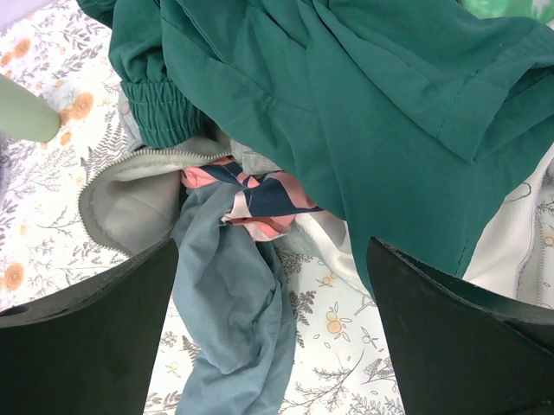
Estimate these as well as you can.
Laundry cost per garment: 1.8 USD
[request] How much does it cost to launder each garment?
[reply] It costs 1.8 USD to launder each garment.
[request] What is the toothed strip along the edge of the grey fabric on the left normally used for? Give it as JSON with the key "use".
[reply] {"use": "zipping the edges of a garment open or closed"}
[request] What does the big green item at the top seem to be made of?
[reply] It seems to be made of a smooth woven fabric.
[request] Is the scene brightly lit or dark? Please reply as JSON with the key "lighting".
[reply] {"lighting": "brightly lit"}
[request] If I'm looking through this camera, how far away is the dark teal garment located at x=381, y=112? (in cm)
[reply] 17.0 centimetres.
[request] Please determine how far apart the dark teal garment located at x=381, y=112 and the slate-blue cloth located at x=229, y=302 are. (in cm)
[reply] 19.1 centimetres.
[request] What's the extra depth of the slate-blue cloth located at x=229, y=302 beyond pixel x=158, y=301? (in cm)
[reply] 15.3 centimetres.
